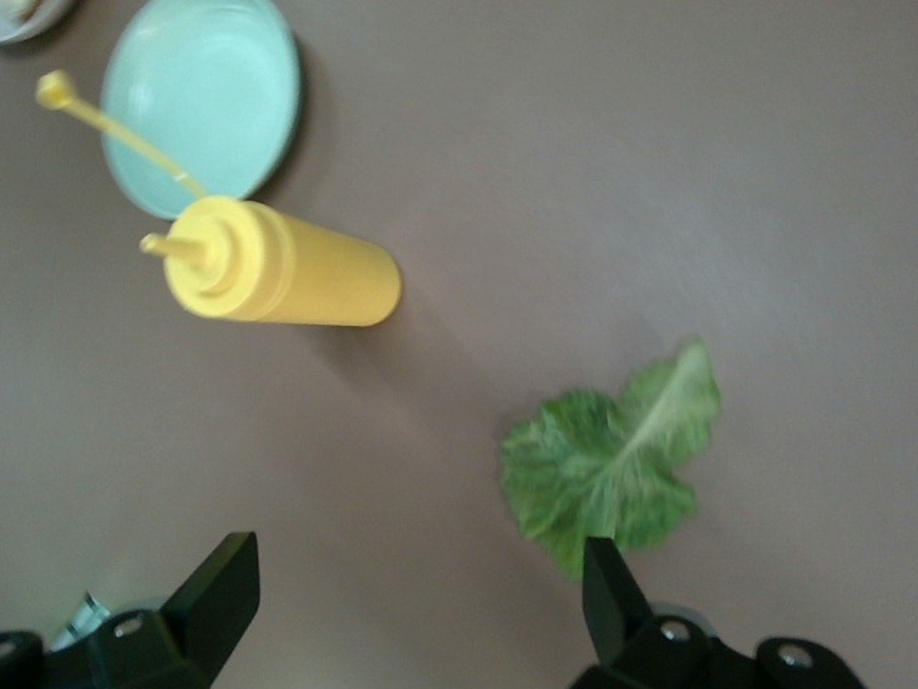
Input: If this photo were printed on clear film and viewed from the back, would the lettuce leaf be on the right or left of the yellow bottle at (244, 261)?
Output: left
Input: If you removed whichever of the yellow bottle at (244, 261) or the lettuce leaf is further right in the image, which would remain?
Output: the yellow bottle
